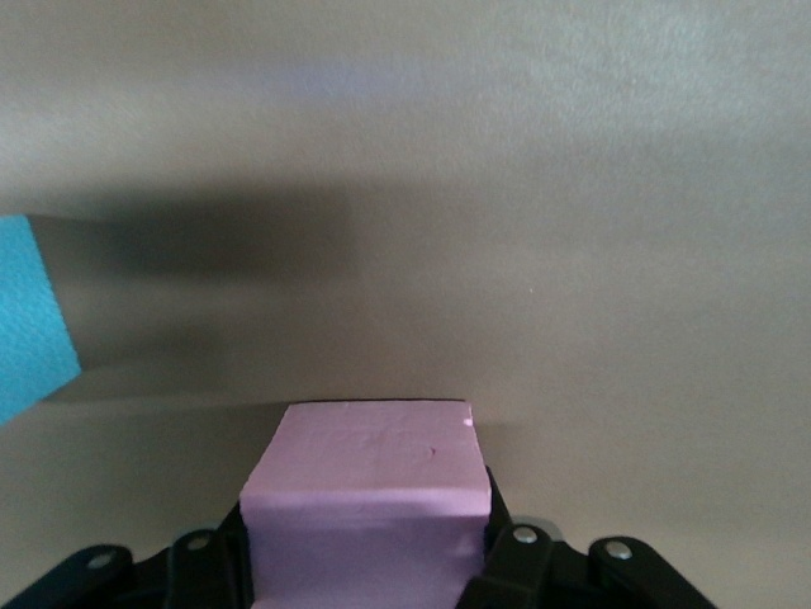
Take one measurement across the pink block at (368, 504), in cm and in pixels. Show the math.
Physical span ≈ 6.0 cm
Endpoints: (241, 504), (489, 504)
Span in pixels = 489 − 241 = 248 px
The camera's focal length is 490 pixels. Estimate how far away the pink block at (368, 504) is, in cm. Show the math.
Depth = focal length × physical span / span in pixels = 490 × 6.0 / 248 = 11.9 cm
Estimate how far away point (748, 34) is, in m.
0.130
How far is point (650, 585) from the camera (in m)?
0.093
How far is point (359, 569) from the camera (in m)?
0.122
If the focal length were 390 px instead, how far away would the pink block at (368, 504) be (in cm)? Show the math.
Depth = focal length × physical span / span in pixels = 390 × 6.0 / 248 = 9.4 cm
